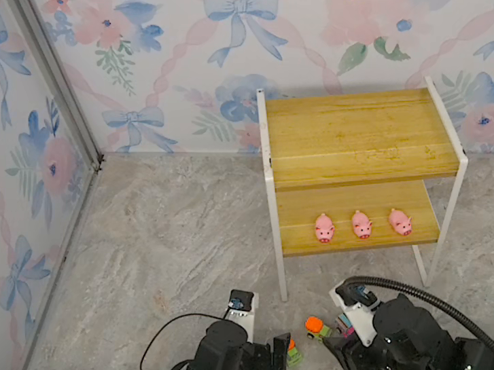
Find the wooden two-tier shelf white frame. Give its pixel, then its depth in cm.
(339, 157), 76.8 cm
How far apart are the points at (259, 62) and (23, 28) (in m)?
0.448
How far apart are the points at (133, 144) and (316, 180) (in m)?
0.681
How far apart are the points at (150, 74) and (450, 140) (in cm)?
66.6
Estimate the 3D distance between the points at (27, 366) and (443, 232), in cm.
80.2
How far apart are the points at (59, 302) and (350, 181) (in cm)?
64.0
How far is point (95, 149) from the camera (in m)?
1.231
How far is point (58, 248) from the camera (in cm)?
111.5
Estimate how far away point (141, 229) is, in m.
1.098
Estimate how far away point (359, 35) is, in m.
1.016
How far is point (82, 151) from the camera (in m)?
1.208
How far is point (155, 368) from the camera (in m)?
0.903
